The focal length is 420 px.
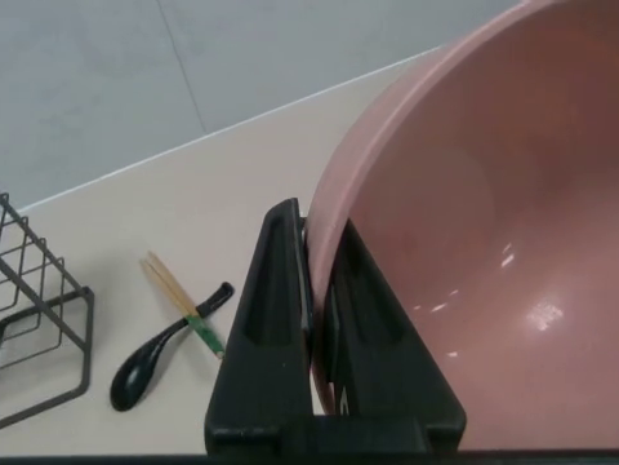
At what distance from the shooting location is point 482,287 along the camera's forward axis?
0.169m

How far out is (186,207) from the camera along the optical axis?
0.632 metres

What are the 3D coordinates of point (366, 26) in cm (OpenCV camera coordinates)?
(10.7, -39.5, 82.1)

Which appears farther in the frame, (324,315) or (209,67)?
(209,67)

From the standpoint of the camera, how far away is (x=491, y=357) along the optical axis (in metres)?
0.163

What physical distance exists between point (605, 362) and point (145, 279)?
0.466 meters

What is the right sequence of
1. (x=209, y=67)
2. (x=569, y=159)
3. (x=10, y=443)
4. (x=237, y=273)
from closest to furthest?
(x=569, y=159), (x=10, y=443), (x=237, y=273), (x=209, y=67)

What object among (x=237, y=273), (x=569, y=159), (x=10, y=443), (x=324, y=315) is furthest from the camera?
(x=237, y=273)

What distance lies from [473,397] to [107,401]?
0.339 meters

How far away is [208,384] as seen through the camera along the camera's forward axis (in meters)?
0.371

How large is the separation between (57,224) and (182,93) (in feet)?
0.997

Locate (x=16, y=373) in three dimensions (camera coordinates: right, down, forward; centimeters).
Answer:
(-30.3, 14.6, 40.4)

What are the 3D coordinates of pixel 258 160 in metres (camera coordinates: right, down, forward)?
(-0.091, -0.123, 0.724)

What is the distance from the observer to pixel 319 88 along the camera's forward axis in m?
0.843

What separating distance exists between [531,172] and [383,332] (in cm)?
11.0

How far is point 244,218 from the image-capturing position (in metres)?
0.583

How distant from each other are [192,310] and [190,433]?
0.127 metres

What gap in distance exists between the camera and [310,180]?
638 mm

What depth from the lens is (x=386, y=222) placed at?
0.148 m

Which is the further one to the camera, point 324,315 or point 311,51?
point 311,51

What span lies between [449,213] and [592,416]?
8.3 cm

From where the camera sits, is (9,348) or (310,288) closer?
(310,288)

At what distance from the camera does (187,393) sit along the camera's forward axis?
366 millimetres
